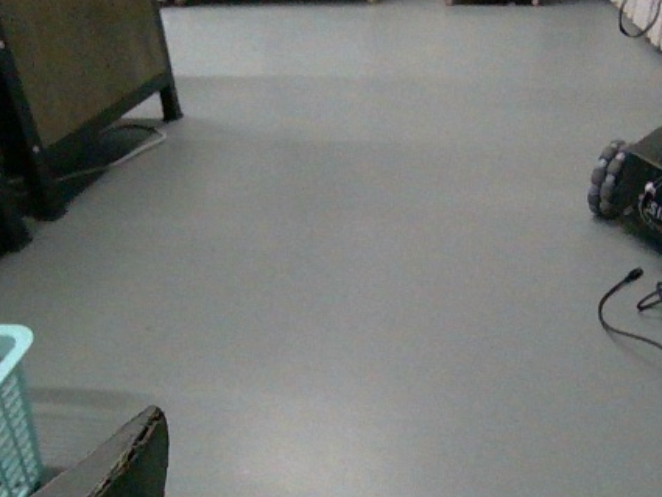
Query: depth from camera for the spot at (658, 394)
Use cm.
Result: 76cm
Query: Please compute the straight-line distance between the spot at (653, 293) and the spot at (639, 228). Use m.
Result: 0.21m
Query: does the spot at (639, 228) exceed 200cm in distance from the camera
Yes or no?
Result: no
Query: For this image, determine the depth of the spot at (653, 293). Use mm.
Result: 958mm
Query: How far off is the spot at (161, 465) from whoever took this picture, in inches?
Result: 4in
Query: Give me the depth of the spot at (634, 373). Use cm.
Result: 80cm
